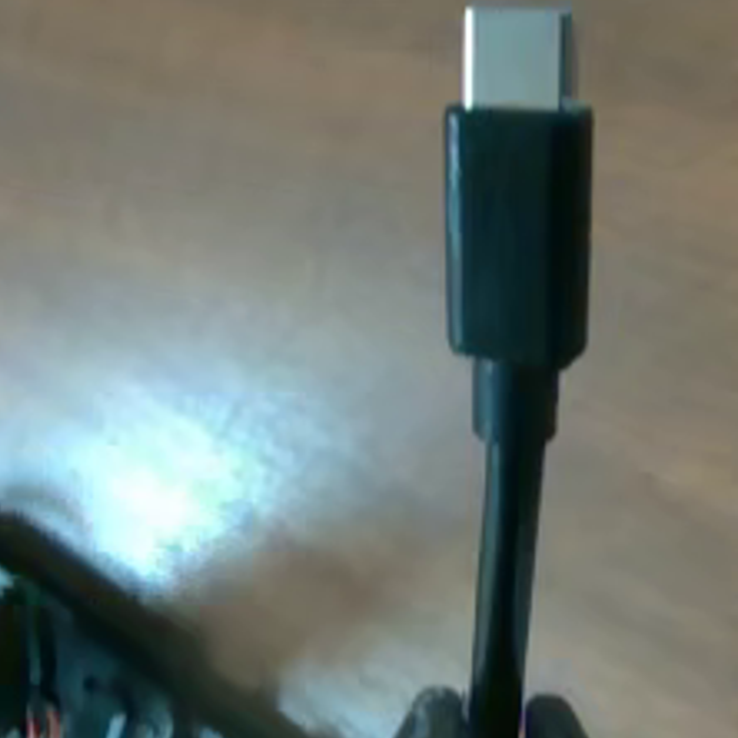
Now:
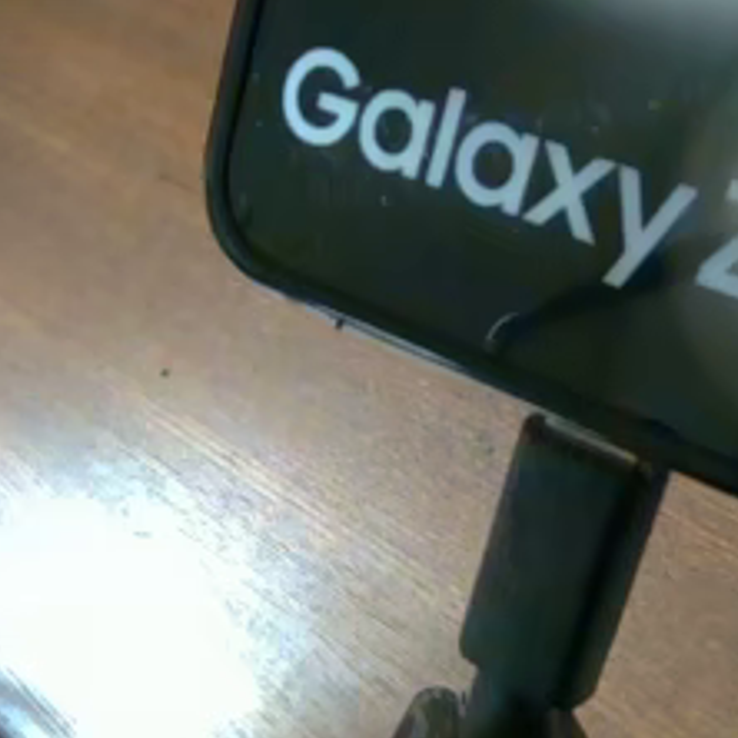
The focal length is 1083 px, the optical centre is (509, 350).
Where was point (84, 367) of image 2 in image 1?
[54, 229]
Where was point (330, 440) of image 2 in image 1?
[241, 240]
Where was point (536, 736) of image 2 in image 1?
on the gripper
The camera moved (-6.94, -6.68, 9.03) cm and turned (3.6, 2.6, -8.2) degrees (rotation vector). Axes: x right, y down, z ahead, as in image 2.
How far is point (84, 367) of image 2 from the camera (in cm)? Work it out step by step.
Same point in image 1: (54, 229)
Lens distortion: small
Without the rotation = (54, 229) rotated by (-3.6, -2.6, 8.2) degrees = (16, 228)
Disparity in y = 228 - 367 = -139 px
Pixels from centre = 228 - 350 = -122 px
Depth = (focal length * move down - pixels from centre * move ahead) / disparity = (1083 * (-6.68) - (-122) * 9.03) / (-139) = (-7234.44 - (-1101.66)) / (-139) = -6132.78 / (-139) = 44.1 cm
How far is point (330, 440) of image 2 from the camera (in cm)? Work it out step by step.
Same point in image 1: (241, 240)
Lens distortion: small
Without the rotation = (241, 240) rotated by (-3.6, -2.6, 8.2) degrees = (204, 266)
Disparity in y = 266 - 440 = -174 px
Pixels from centre = 266 - 350 = -84 px
Depth = (focal length * move down - pixels from centre * move ahead) / disparity = (1083 * (-6.68) - (-84) * 9.03) / (-174) = (-7234.44 - (-758.52)) / (-174) = -6475.92 / (-174) = 37.2 cm
